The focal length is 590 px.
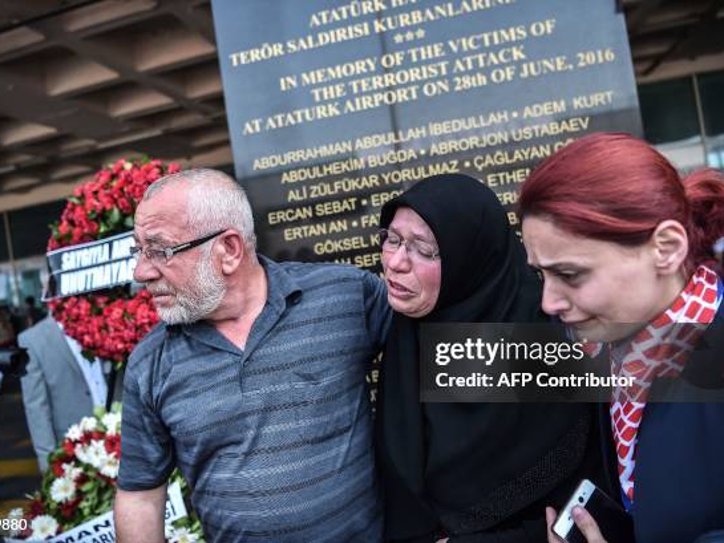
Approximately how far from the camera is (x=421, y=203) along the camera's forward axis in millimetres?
1355

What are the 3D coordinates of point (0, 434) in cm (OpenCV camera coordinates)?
(-463, 209, 750)

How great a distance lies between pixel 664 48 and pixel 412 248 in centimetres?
1000

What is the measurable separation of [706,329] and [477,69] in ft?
5.95

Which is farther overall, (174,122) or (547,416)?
(174,122)

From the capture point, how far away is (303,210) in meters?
2.67

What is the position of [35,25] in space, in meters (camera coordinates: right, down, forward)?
(-3.30, -2.48, 5.91)

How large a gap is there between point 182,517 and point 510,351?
1277 mm

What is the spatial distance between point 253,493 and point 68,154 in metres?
11.7

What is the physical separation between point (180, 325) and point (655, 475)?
3.71 ft

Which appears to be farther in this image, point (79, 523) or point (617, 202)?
point (79, 523)

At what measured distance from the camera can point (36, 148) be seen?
10.9 metres

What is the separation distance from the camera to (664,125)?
10880 millimetres

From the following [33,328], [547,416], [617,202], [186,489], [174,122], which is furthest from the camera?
[174,122]

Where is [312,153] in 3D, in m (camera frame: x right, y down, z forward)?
(-0.22, -0.53, 2.65)

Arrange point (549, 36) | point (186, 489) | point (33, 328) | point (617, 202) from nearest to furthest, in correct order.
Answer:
point (617, 202), point (186, 489), point (549, 36), point (33, 328)

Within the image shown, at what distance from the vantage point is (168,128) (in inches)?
418

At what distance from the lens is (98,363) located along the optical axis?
2692 millimetres

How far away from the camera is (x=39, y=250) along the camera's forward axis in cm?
1437

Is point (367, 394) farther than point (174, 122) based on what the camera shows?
No

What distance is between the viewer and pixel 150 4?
6.07 meters

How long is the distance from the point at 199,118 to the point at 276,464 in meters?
9.85

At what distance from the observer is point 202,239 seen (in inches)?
59.4
